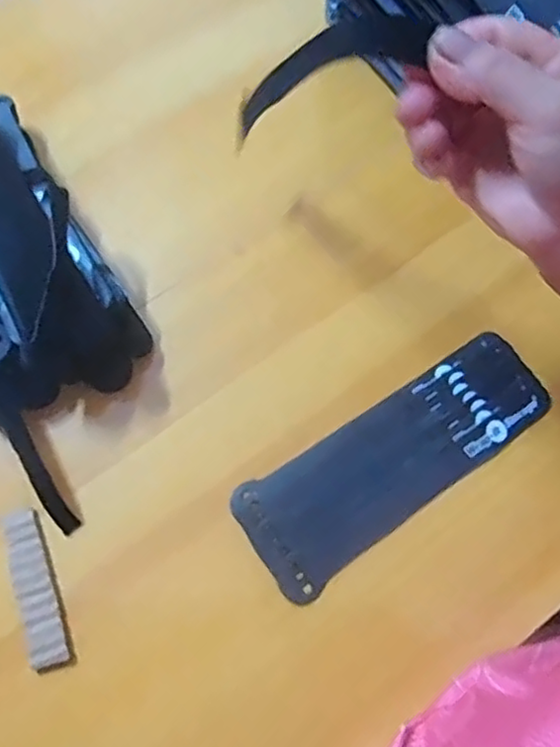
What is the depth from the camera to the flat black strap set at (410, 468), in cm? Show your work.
Opposite edges: (260, 559), (517, 352)
Physical size parallel to the image plane ≈ 19.9 cm
Size in the image = √((517 - 260)² + (559 - 352)²) = 330 px
Focal length ≈ 660 px
Depth = focal length × physical size / size in the image = 660 × 19.9 / 330 = 39.8 cm
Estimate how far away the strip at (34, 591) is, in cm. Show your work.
Opposite edges: (18, 510), (54, 670)
Physical size parallel to the image plane ≈ 9.1 cm
Size in the image = √((54 - 18)² + (670 - 510)²) = 164 px
Depth = focal length × physical size / size in the image = 660 × 9.1 / 164 = 36.6 cm
